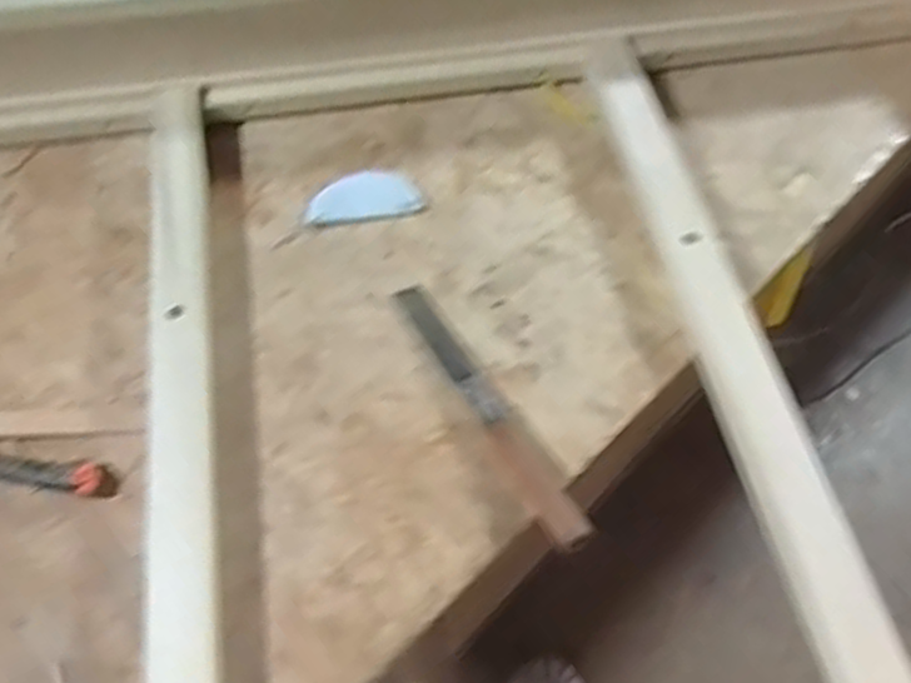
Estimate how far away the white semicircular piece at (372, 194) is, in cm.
92.1
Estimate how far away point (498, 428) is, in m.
0.759
